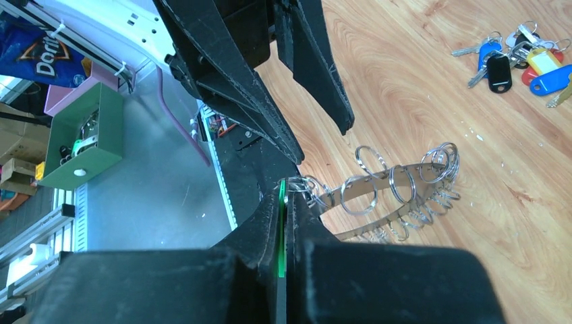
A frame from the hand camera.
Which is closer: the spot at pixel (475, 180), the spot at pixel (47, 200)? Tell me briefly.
It looks like the spot at pixel (475, 180) is nearer.
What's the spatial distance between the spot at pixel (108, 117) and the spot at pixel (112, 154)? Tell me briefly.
roughly 9.7 cm
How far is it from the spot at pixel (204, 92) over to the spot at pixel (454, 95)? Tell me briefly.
approx 31.7 cm
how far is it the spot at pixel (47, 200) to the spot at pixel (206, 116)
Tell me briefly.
My estimate is 256.9 cm.
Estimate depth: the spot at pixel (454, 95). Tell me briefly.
That's 35.8 cm.
